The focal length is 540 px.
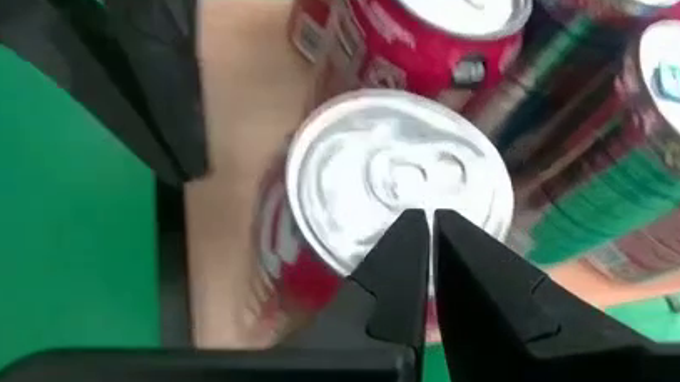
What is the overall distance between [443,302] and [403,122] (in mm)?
48

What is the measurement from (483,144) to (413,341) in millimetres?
78

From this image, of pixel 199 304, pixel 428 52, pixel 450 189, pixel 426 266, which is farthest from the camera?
pixel 199 304

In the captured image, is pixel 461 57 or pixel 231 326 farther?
pixel 231 326

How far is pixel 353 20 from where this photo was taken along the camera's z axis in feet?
0.558

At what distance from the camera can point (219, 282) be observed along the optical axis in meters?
0.236

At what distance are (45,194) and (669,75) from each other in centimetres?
36.8

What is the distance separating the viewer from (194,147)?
14.8cm

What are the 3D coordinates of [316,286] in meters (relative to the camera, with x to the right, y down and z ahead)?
(-0.005, 0.020, 0.118)

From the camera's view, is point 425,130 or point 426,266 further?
point 425,130

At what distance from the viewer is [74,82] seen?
14.3 cm

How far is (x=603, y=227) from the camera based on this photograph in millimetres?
193

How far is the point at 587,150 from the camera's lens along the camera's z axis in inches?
7.07

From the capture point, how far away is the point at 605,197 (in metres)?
0.180

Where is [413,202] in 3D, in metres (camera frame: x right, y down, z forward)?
(0.016, 0.002, 0.117)

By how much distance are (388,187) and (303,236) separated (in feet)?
0.070

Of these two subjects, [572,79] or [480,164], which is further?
[572,79]

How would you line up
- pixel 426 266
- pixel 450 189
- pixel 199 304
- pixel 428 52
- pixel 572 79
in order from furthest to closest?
pixel 199 304
pixel 572 79
pixel 428 52
pixel 450 189
pixel 426 266

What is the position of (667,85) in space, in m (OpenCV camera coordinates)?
(0.099, -0.031, 0.153)

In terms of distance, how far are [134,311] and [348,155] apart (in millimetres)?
284

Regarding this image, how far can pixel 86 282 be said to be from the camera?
35.9 cm

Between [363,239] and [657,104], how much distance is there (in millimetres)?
102

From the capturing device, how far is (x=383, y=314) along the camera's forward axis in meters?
0.065
